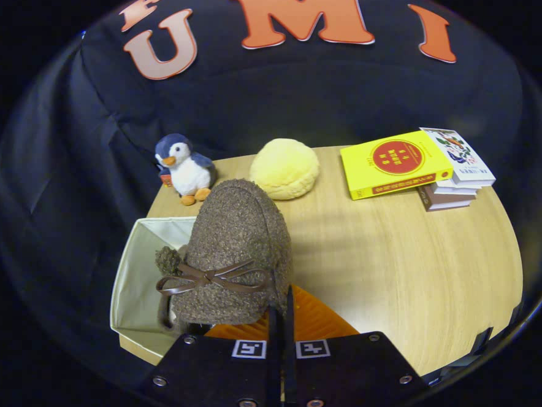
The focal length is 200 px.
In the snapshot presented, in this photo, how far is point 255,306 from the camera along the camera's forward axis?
0.337 feet

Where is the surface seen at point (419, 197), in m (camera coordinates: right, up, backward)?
(0.374, 0.017, -0.409)

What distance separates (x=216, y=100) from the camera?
1.954 ft

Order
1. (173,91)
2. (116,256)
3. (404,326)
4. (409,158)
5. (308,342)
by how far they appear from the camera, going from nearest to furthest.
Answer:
(308,342)
(404,326)
(409,158)
(173,91)
(116,256)

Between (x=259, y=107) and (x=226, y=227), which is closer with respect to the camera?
(x=226, y=227)

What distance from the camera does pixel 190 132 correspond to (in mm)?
740

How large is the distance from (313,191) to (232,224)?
0.388 m

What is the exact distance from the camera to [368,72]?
0.414 metres

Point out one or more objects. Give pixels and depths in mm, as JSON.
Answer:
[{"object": "orange ribbed panel", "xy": [314, 320], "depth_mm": 90}, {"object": "yellow round cushion", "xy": [284, 168], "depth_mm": 429}, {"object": "round wooden table", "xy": [412, 265], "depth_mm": 320}, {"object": "plush penguin", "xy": [185, 170], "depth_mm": 503}, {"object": "open storage box", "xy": [139, 265], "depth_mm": 319}, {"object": "brown fuzzy shoe", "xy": [237, 247], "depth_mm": 132}]

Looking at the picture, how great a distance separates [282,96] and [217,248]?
1.955 feet

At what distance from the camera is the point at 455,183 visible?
32.8 cm

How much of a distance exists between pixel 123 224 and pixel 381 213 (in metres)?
1.097

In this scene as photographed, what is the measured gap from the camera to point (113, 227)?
76.5 centimetres

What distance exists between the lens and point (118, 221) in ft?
2.622

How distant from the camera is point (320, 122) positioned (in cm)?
60.3

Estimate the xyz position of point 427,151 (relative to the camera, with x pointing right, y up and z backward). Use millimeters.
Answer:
(387, 152, -374)

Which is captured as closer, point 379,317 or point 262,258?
point 262,258

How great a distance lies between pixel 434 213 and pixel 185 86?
87.9 centimetres
